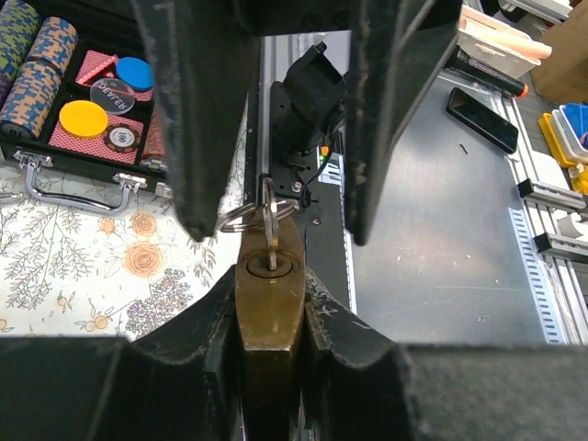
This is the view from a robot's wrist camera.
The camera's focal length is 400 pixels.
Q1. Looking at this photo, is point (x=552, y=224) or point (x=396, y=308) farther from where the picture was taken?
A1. point (x=552, y=224)

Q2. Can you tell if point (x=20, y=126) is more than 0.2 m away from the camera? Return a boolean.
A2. true

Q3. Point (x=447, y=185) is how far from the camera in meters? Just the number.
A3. 0.679

